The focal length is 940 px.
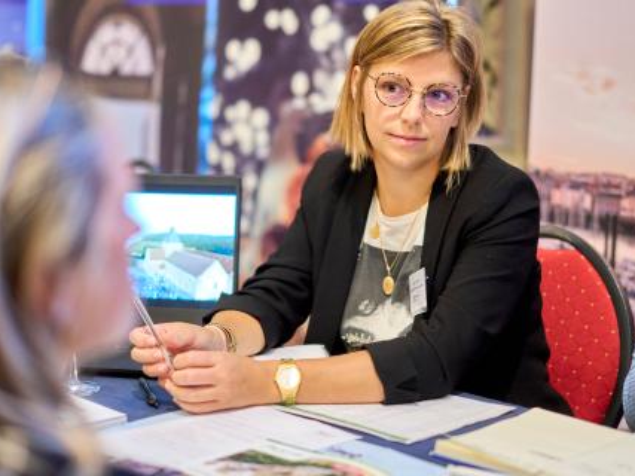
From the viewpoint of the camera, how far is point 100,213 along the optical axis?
75 cm

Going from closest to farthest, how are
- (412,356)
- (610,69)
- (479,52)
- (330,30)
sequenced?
(412,356) → (479,52) → (610,69) → (330,30)

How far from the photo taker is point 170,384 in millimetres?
1537

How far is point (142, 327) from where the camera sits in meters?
1.64

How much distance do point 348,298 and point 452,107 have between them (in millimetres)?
445

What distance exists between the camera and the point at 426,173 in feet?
6.48

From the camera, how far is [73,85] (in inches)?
30.3

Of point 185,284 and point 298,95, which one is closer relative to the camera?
point 185,284

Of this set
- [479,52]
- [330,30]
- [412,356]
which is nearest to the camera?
[412,356]

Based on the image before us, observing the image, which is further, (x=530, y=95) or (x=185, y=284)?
(x=530, y=95)

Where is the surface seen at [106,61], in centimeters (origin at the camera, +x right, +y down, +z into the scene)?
(-91, -76, 405)

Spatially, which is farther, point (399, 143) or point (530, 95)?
point (530, 95)

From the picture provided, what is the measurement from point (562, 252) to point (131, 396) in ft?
3.50

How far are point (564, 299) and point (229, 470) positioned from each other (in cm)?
114

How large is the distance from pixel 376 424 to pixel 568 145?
1.94 m

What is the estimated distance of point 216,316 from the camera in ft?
6.16

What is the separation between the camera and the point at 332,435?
4.55 feet

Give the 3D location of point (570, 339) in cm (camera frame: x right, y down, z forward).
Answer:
(56, 23, 209)

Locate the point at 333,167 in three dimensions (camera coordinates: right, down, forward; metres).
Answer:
(0.04, -0.16, 2.14)

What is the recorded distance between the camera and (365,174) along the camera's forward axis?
6.85 feet

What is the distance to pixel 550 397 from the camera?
1886 mm

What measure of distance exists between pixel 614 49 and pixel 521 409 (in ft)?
6.02

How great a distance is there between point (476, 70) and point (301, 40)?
71.7 inches
